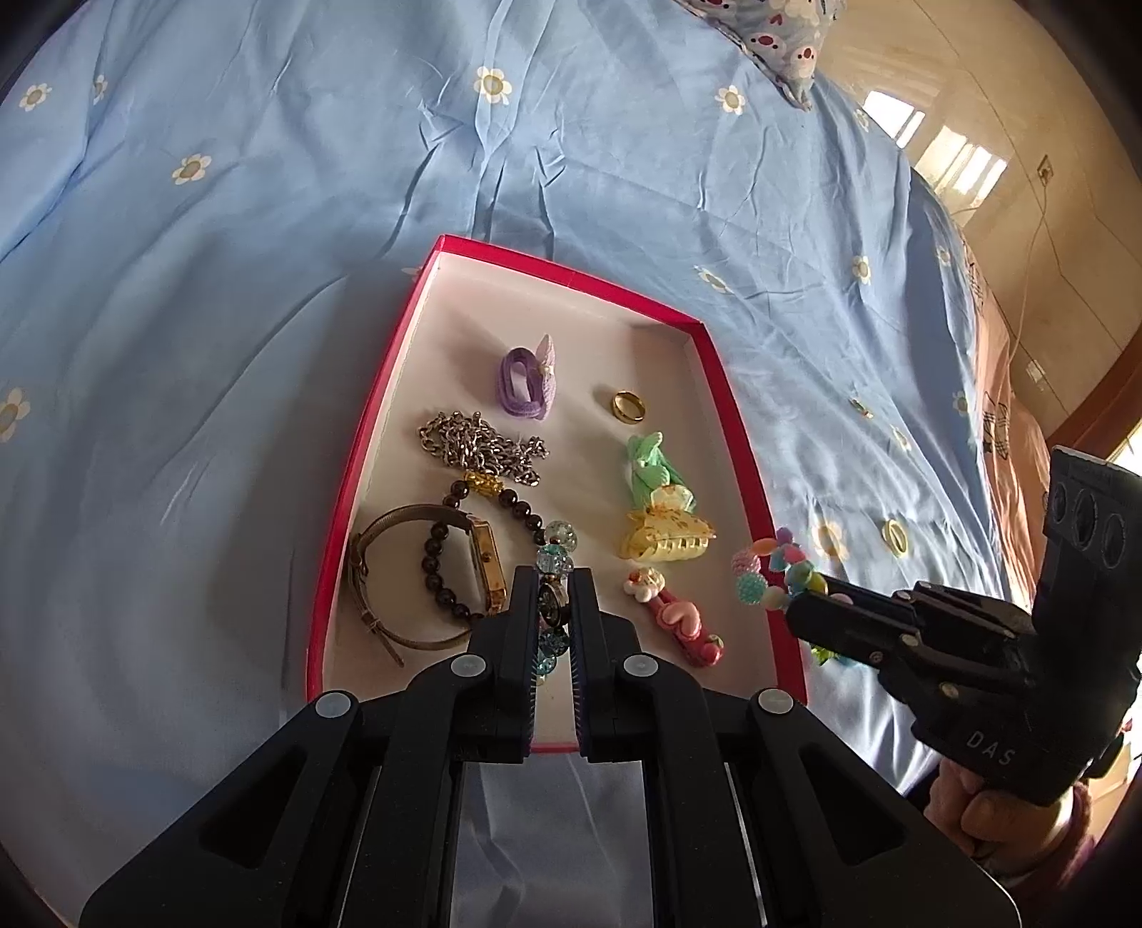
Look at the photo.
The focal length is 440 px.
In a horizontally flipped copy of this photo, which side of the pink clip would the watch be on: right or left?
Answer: right
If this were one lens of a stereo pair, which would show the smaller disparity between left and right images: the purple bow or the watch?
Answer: the purple bow
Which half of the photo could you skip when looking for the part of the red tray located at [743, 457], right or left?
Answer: left
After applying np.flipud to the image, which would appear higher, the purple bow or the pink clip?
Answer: the pink clip
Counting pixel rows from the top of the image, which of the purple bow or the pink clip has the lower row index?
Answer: the purple bow
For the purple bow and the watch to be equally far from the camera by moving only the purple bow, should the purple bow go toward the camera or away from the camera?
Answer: toward the camera
